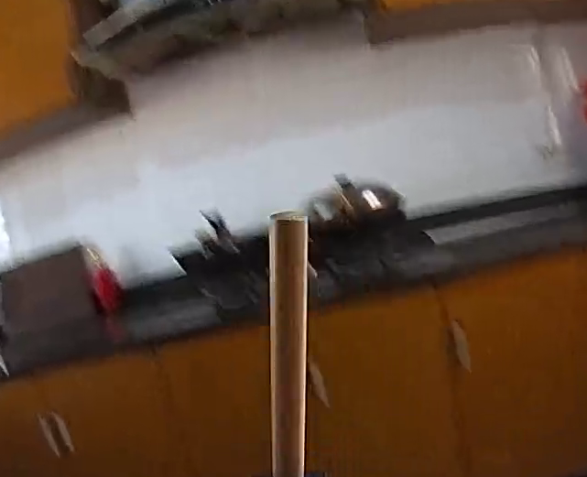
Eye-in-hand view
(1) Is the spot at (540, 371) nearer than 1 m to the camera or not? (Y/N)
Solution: N
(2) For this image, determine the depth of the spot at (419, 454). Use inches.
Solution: Somewhere near 55.7 in.
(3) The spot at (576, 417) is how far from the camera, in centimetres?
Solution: About 136.8 cm.
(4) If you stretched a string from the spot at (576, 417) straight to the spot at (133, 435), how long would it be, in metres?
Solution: approx 1.247 m
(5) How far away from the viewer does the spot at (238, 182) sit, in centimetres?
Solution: Its depth is about 197.4 cm.
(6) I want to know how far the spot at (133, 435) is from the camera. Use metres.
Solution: 1.470 m.
